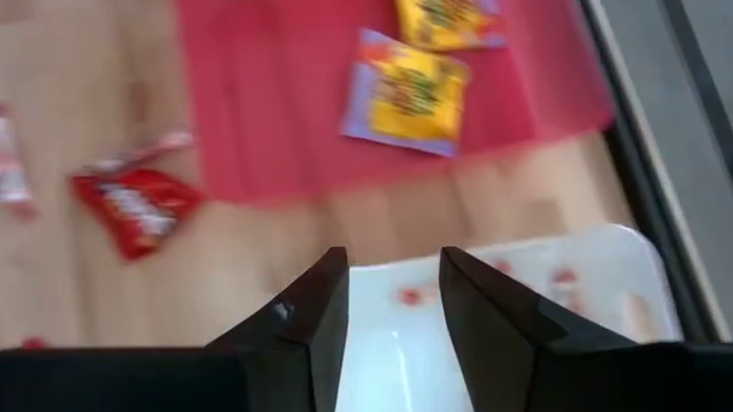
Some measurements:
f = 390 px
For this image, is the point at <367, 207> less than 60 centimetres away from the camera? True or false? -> true
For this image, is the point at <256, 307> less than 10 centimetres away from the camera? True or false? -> false
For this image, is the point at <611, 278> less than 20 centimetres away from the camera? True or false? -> false
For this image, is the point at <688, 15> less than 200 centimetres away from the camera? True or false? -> true
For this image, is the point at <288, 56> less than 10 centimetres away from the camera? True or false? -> false
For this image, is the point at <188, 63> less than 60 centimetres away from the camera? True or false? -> true
